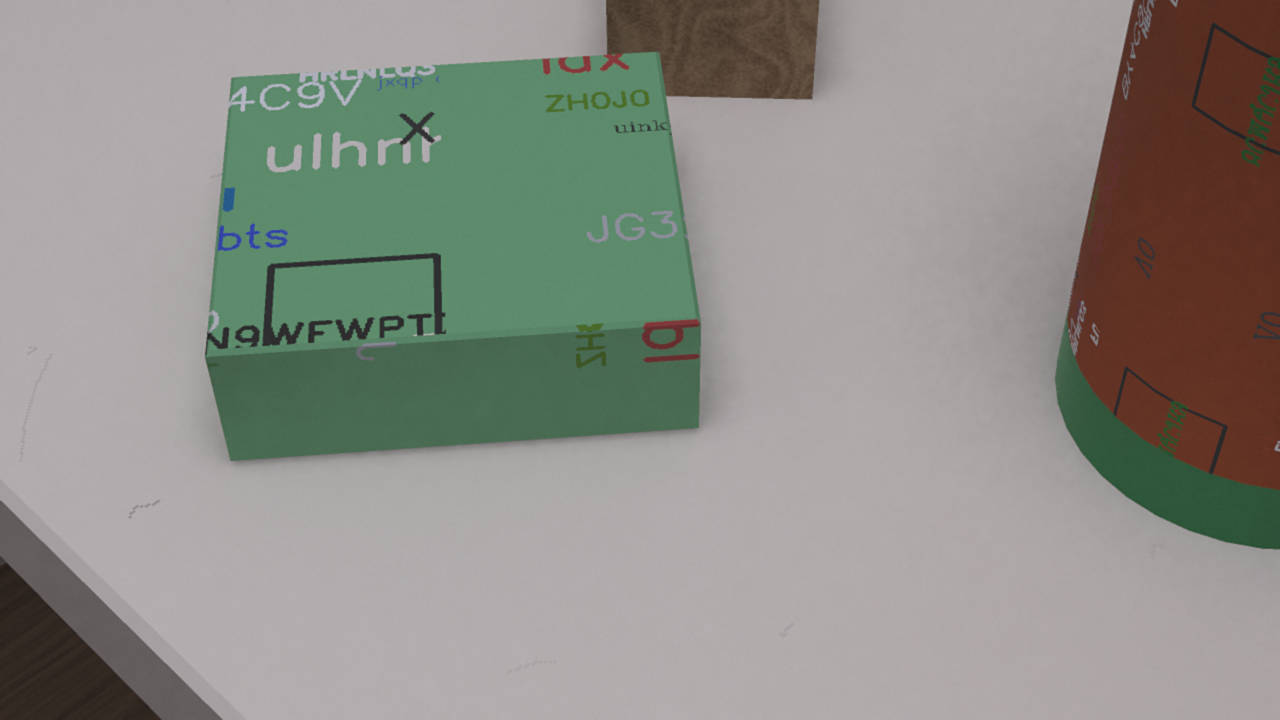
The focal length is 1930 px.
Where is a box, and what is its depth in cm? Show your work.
Pixel: (451, 258)
Edge pixels: (213, 270), (687, 237)
Span in pixels = sqrt((687 - 213)**2 + (270 - 237)**2) = 475 px
True span ~ 8.1 cm
Distance from the camera = focal length * true span / span in pixels = 1930 * 8.1 / 475 = 32.9 cm
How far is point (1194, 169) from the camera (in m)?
0.28
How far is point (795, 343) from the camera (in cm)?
35.2
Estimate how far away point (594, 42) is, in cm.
41.5
